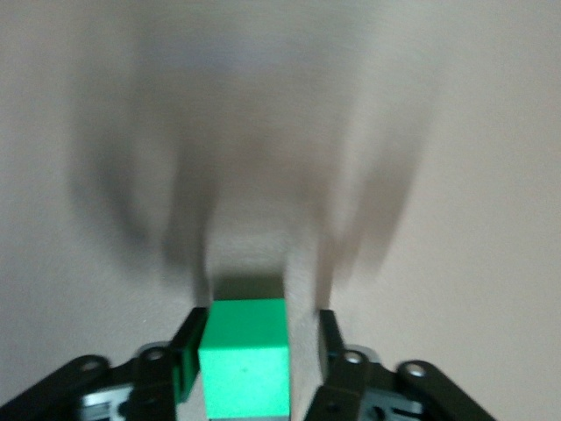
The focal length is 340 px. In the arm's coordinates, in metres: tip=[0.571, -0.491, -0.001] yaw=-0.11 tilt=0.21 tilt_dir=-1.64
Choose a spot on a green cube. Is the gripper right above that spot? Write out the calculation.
Green cube: at (244, 355)
Going straight down, the gripper lands at: (261, 342)
Error right in the picture ≈ -0.005 m
Error up in the picture ≈ 0.023 m (measured in the arm's xy plane; from this camera angle, the point appears below the landing spot)
Picture right, in the arm's axes = (cos(yaw), sin(yaw)) = (cos(-0.11), sin(-0.11)) = (0.994, -0.110)
Picture up, in the arm's axes = (-sin(yaw), cos(yaw)) = (0.110, 0.994)
Move = error right × picture right + error up × picture up = -0.005 × (0.994, -0.110) + 0.023 × (0.110, 0.994) = (-0.002, 0.023) m
Goal = tip + move = (0.571, -0.491) + (-0.002, 0.023) = (0.569, -0.468) m
Length of the move = √((-0.002)² + 0.023²) = 0.023 m
Lined up (within 0.02 m)? 0.023 ≥ 0.02, so no
